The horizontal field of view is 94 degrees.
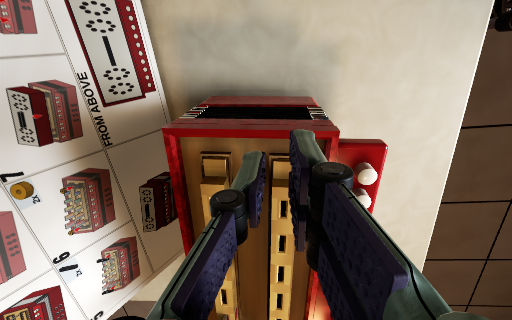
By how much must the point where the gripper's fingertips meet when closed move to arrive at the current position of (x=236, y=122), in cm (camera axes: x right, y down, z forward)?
(-2.8, -4.2, 7.4)

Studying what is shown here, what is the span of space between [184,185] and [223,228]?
0.151 meters

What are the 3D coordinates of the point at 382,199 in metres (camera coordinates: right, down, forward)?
(0.196, 0.061, 0.370)

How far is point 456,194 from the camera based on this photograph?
122.3cm

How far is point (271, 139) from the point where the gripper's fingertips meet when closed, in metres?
0.076

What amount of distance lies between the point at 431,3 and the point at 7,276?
51.0 centimetres

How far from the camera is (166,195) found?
13.91 inches

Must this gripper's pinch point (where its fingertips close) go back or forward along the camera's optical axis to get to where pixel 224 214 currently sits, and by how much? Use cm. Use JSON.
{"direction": "back", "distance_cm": 4.2}

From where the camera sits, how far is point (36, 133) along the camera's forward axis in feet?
0.732

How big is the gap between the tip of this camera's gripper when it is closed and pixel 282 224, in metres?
0.093

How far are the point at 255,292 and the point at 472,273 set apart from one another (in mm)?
1816

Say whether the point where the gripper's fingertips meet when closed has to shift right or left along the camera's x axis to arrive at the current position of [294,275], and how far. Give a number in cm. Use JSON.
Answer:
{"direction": "right", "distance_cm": 3.1}

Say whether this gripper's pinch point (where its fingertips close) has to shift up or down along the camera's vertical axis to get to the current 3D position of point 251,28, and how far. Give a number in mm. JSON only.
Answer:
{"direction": "up", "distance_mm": 168}

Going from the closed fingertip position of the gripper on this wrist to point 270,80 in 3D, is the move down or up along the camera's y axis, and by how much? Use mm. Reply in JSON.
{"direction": "up", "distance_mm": 113}

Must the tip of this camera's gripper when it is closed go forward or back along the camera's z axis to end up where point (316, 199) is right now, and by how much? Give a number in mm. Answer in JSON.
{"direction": "back", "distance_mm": 42}

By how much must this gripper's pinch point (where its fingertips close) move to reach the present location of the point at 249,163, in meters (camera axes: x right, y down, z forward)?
(-0.015, -0.008, -0.004)

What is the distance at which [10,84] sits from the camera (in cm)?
20.4

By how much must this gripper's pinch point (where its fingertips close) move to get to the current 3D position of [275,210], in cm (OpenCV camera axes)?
(0.5, 3.3, 7.4)

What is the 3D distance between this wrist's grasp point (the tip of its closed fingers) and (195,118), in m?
0.120

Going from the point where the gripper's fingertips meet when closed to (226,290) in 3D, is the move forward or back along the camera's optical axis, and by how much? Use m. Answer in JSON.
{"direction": "forward", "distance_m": 0.123}
